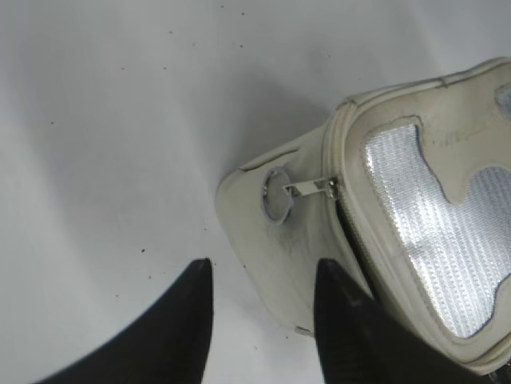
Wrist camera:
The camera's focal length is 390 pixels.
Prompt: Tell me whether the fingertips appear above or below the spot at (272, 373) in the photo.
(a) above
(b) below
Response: a

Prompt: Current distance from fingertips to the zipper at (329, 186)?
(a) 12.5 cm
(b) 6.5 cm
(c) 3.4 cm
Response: b

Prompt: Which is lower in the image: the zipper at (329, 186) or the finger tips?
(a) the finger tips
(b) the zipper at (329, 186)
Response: a

